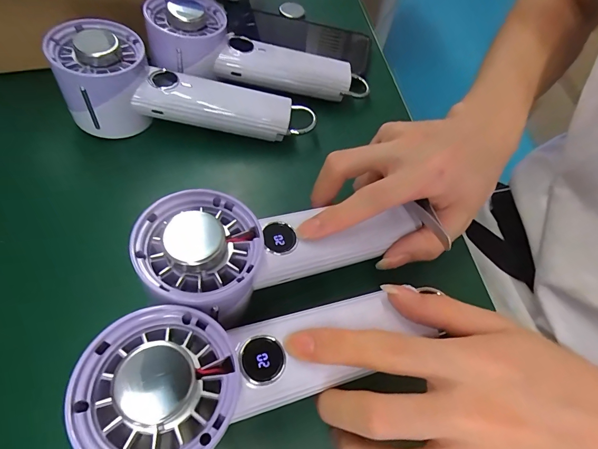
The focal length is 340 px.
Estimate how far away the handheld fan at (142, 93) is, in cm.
27.2
